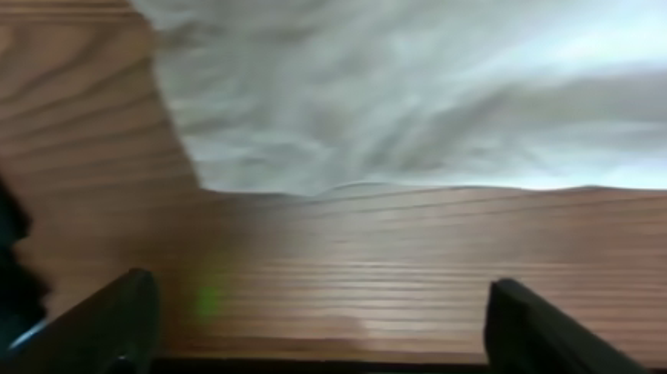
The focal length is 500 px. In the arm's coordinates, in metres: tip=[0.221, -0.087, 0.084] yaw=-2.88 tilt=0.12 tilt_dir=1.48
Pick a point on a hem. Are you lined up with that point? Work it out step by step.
Hem: pixel (448, 180)
Where the gripper would land: (336, 69)
Offset right in the picture ≈ 0.046 m
Offset up in the picture ≈ -0.049 m
Picture right, in the arm's axes = (cos(yaw), sin(yaw)) = (cos(-2.88), sin(-2.88)) = (-0.966, -0.259)
Picture up, in the arm's axes = (-sin(yaw), cos(yaw)) = (0.259, -0.966)
Move = offset right × picture right + offset up × picture up = 0.046 × (-0.966, -0.259) + (-0.049) × (0.259, -0.966) = (-0.057, 0.035) m
New position = tip + move = (0.221, -0.087) + (-0.057, 0.035) = (0.164, -0.052) m
Length of the move = √((-0.057)² + 0.035²) = 0.067 m
Lined up (within 0.02 m)? 0.067 ≥ 0.02, so no
